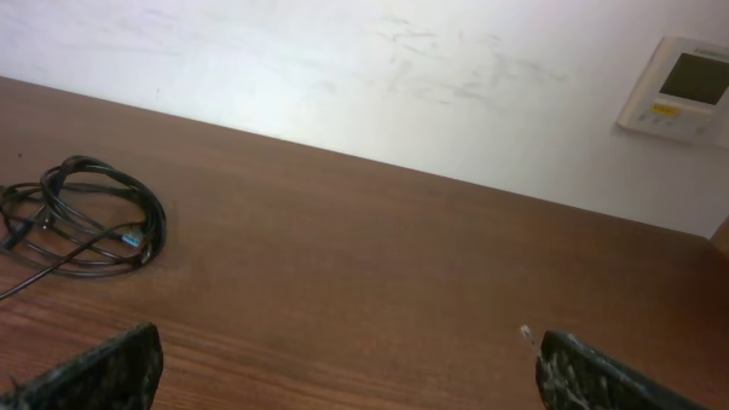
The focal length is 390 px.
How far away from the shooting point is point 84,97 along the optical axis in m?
0.60

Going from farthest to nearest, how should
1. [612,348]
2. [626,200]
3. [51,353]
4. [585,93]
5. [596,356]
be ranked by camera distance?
[626,200] → [585,93] → [612,348] → [51,353] → [596,356]

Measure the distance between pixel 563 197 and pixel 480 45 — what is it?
282 mm

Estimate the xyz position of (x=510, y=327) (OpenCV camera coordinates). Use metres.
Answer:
(0.134, 0.112, 0.364)

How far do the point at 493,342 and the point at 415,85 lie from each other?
0.38m

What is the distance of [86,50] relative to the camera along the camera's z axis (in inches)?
22.69

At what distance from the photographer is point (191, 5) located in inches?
21.27

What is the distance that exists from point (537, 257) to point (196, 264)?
0.39m

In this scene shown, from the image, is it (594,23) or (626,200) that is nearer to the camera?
(594,23)

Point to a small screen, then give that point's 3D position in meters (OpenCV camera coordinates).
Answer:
(686, 87), at (0.436, -0.159, 0.539)

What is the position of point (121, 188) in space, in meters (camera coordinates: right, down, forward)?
(-0.263, -0.018, 0.415)

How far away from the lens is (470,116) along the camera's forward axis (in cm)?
59.0

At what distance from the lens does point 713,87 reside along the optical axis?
1.764 feet

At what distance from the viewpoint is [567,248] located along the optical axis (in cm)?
51.8

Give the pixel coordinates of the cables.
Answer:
[76, 215]

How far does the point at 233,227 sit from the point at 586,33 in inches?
20.33

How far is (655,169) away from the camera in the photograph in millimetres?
609

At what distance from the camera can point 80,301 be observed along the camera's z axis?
28.3 centimetres

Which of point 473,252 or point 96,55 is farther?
point 96,55
